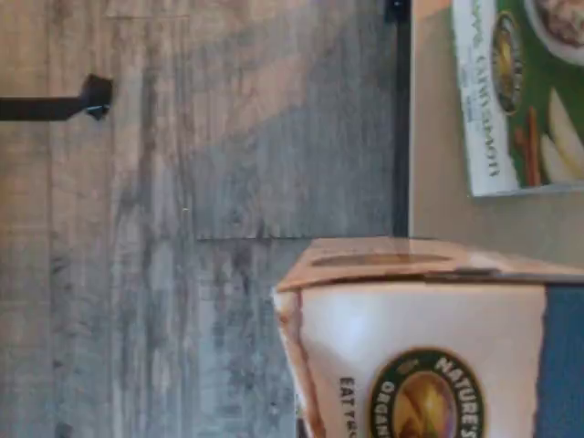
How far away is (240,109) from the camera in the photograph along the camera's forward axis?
1.445 ft

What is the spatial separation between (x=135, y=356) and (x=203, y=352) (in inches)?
2.13

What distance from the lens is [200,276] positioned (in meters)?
0.440

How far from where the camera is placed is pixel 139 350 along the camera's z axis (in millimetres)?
442

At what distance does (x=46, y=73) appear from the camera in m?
0.445

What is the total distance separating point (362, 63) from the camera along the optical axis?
0.439 metres

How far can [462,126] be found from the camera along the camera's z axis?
35.8 cm

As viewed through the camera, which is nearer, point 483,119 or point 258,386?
point 483,119

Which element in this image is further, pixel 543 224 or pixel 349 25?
pixel 349 25

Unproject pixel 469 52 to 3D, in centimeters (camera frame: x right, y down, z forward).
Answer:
(9.9, -10.3, 32.4)

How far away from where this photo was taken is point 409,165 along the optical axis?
0.364m

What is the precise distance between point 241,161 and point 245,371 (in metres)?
0.168

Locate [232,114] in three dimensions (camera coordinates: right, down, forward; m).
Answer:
(-0.054, -0.092, 0.440)

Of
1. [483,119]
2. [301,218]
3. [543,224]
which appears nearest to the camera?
[483,119]

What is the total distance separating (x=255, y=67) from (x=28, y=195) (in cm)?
20.9

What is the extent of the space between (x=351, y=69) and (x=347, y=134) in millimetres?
51

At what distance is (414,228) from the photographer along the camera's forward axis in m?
0.361

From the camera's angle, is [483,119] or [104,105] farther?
[104,105]

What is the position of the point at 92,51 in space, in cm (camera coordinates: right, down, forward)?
(-16.6, -14.2, 44.4)

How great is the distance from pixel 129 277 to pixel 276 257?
119 mm

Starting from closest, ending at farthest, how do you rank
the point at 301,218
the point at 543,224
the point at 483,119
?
the point at 483,119, the point at 543,224, the point at 301,218

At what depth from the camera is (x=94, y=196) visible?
44.3 centimetres

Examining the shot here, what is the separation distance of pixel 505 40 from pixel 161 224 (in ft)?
0.935
